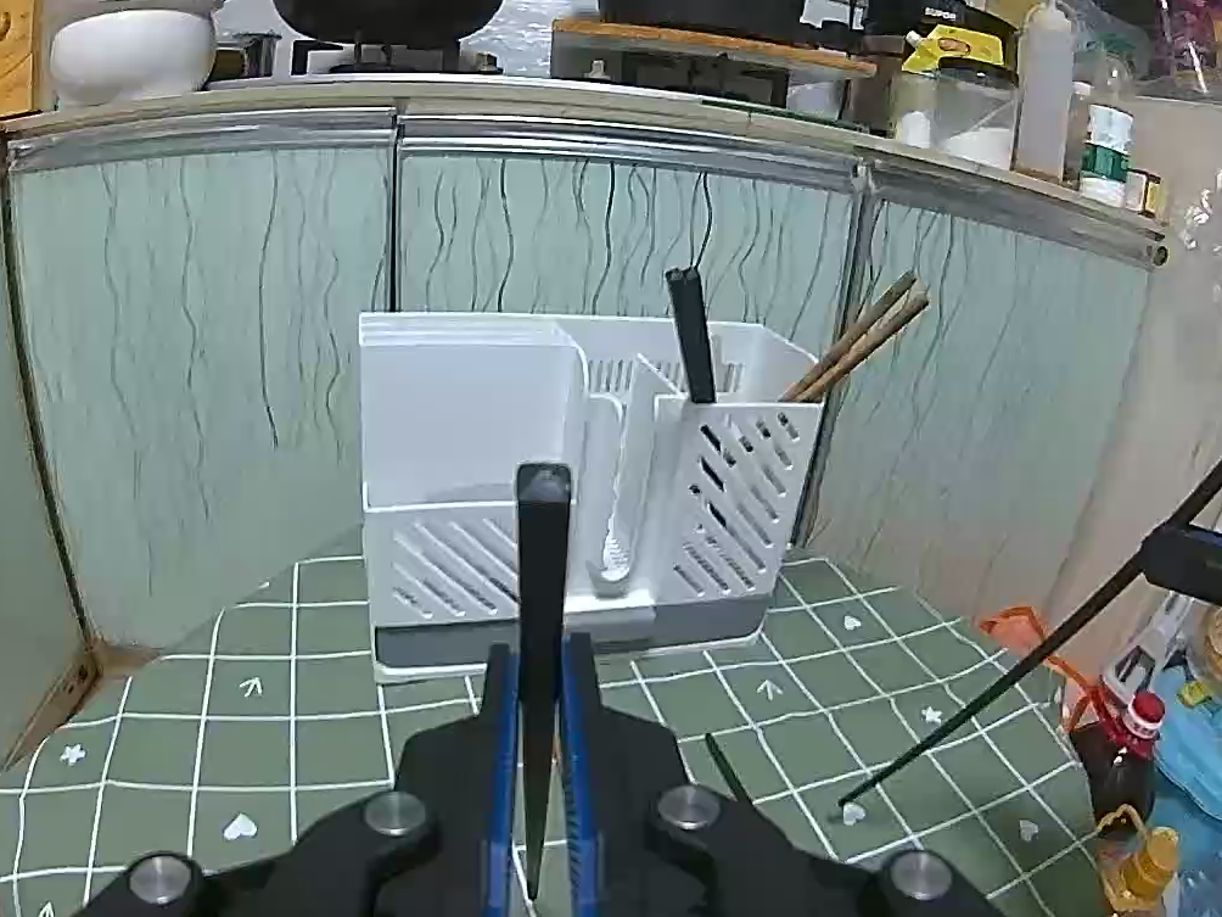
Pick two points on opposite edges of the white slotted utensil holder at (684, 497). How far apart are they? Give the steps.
Real size ≈ 23.6 cm
Edges: (364, 497), (802, 488)
Apparent size = √((802 − 364)² + (497 − 488)²) = 438 px
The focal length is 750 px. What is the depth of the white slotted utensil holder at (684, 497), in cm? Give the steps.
Distance from the camera = focal length × real size ÷ apparent size = 750 × 23.6 ÷ 438 = 40.4 cm
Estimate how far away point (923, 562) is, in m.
0.82
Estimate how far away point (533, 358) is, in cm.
35.3
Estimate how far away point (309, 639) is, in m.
0.43
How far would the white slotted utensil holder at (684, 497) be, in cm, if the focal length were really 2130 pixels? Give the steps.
Distance from the camera = focal length × real size ÷ apparent size = 2130 × 23.6 ÷ 438 = 114.8 cm
